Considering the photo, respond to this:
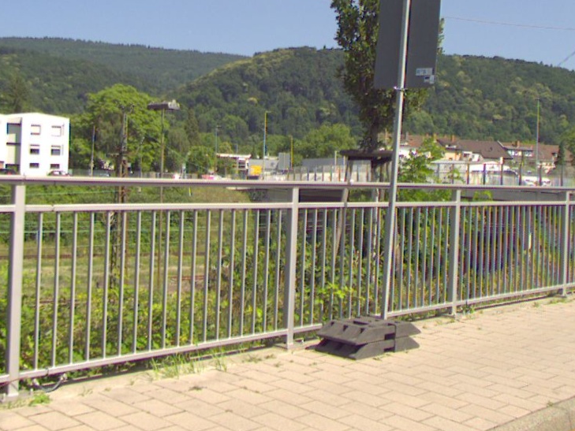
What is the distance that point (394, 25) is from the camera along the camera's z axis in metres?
6.60

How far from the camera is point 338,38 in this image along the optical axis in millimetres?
9638

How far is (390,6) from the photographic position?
6.62 meters

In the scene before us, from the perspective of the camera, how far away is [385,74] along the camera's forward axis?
6637 millimetres

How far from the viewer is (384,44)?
6.68 meters

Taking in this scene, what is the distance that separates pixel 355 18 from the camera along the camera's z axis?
927 centimetres

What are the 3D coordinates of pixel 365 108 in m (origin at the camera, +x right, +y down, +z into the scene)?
(0.92, -1.25, 9.58)

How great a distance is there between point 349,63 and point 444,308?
9.72 feet

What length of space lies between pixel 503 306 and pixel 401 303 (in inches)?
62.2

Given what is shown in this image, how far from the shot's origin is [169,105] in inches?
1059

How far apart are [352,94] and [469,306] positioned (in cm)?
276

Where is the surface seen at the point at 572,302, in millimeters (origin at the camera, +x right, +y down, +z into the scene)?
(3193, 932, 9315)

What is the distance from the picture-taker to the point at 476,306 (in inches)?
335

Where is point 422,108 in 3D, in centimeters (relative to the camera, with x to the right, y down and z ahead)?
(159, -124, 955)

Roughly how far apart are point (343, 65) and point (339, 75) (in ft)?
0.60

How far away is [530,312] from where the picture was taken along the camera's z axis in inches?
334

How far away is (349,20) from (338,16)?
1.27 feet

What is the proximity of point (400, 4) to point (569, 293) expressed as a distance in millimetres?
4885
